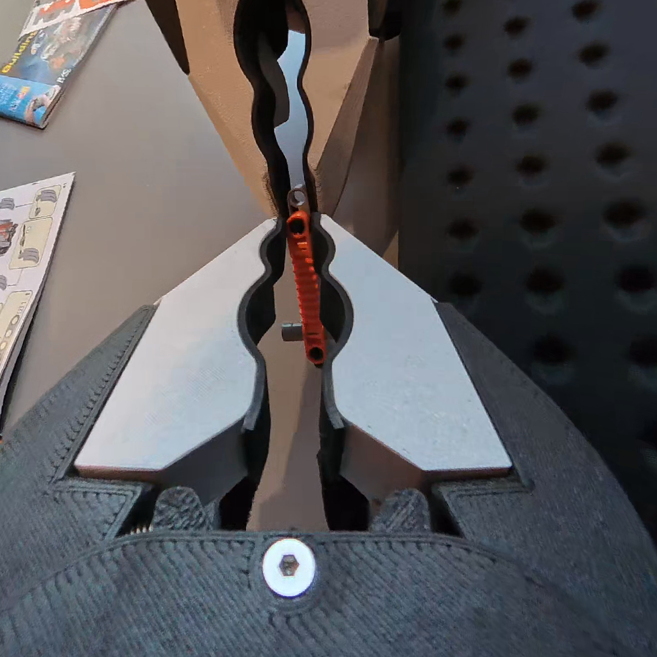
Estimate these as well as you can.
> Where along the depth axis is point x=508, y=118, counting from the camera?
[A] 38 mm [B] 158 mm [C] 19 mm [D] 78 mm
B
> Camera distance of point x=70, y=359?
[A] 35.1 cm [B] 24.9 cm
B
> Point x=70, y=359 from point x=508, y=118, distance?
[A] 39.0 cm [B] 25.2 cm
B
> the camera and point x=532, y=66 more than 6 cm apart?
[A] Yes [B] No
A
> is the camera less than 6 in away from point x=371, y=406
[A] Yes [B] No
A
